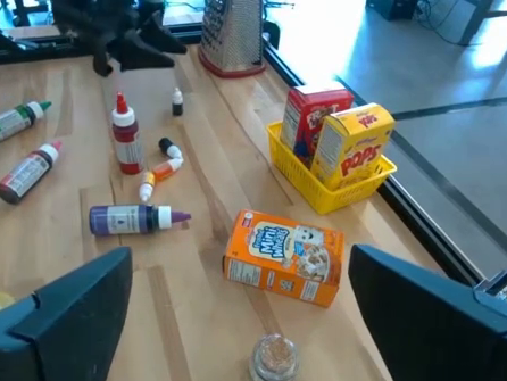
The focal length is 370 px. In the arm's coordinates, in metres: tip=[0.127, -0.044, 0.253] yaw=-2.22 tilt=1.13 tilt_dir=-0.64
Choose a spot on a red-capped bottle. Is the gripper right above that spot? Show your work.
Red-capped bottle: at (130, 154)
Spot straight below the gripper: below the image
Error right in the image ≈ -0.131 m
Error up in the image ≈ 0.334 m
Image right, in the arm's axes = (cos(yaw), sin(yaw)) = (cos(-2.22), sin(-2.22)) = (-0.605, -0.797)
Image up, in the arm's axes = (-sin(yaw), cos(yaw)) = (0.797, -0.605)
Move = error right × image right + error up × image up = -0.131 × (-0.605, -0.797) + 0.334 × (0.797, -0.605) = (0.345, -0.098) m
Goal = tip + move = (0.127, -0.044) + (0.345, -0.098) = (0.472, -0.142) m
Length of the move = √(0.345² + (-0.098)²) = 0.359 m
Lined up (within 0.02 m)? 0.359 ≥ 0.02, so no
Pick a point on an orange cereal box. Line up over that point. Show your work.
Orange cereal box: at (283, 257)
Spot straight below the gripper: below the image
Error right in the image ≈ 0.058 m
Error up in the image ≈ 0.165 m
Image right, in the arm's axes = (cos(yaw), sin(yaw)) = (cos(-2.22), sin(-2.22)) = (-0.605, -0.797)
Image up, in the arm's axes = (-sin(yaw), cos(yaw)) = (0.797, -0.605)
Move = error right × image right + error up × image up = 0.058 × (-0.605, -0.797) + 0.165 × (0.797, -0.605) = (0.096, -0.146) m
Goal = tip + move = (0.127, -0.044) + (0.096, -0.146) = (0.223, -0.190) m
Length of the move = √(0.096² + (-0.146)²) = 0.175 m
Lined up already (within 0.02 m)? 0.175 ≥ 0.02, so no
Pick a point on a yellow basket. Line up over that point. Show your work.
Yellow basket: at (324, 199)
Spot straight below the gripper: below the image
Error right in the image ≈ 0.123 m
Error up in the image ≈ 0.262 m
Image right, in the arm's axes = (cos(yaw), sin(yaw)) = (cos(-2.22), sin(-2.22)) = (-0.605, -0.797)
Image up, in the arm's axes = (-sin(yaw), cos(yaw)) = (0.797, -0.605)
Move = error right × image right + error up × image up = 0.123 × (-0.605, -0.797) + 0.262 × (0.797, -0.605) = (0.134, -0.257) m
Goal = tip + move = (0.127, -0.044) + (0.134, -0.257) = (0.261, -0.301) m
Length of the move = √(0.134² + (-0.257)²) = 0.290 m
Lined up already (within 0.02 m)? 0.290 ≥ 0.02, so no
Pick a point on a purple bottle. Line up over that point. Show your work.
Purple bottle: at (117, 220)
Spot straight below the gripper: below the image
Error right in the image ≈ -0.128 m
Error up in the image ≈ 0.222 m
Image right, in the arm's axes = (cos(yaw), sin(yaw)) = (cos(-2.22), sin(-2.22)) = (-0.605, -0.797)
Image up, in the arm's axes = (-sin(yaw), cos(yaw)) = (0.797, -0.605)
Move = error right × image right + error up × image up = -0.128 × (-0.605, -0.797) + 0.222 × (0.797, -0.605) = (0.254, -0.032) m
Goal = tip + move = (0.127, -0.044) + (0.254, -0.032) = (0.381, -0.076) m
Length of the move = √(0.254² + (-0.032)²) = 0.256 m
Lined up already (within 0.02 m)? 0.256 ≥ 0.02, so no
